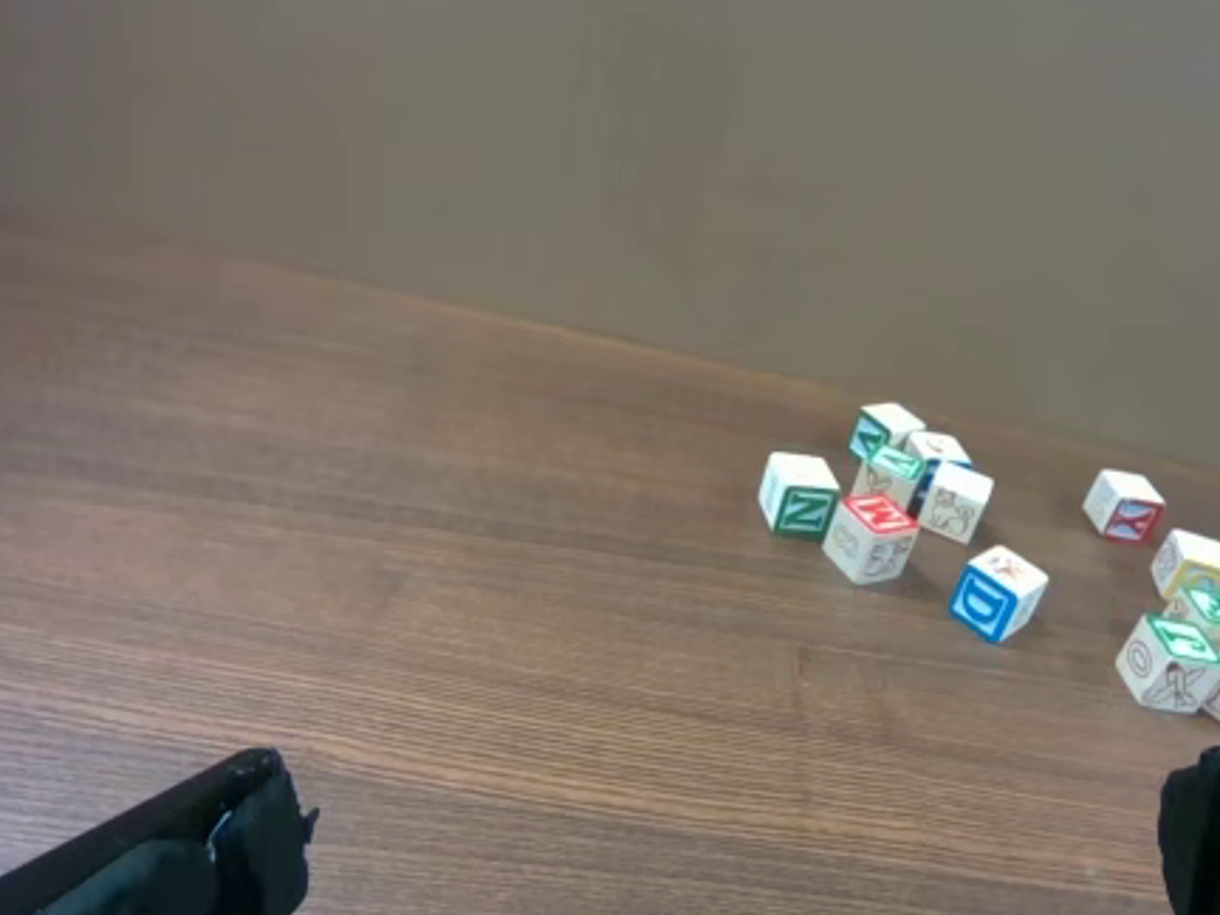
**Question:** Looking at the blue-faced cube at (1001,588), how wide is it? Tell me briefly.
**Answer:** Approximately 3.5 centimetres.

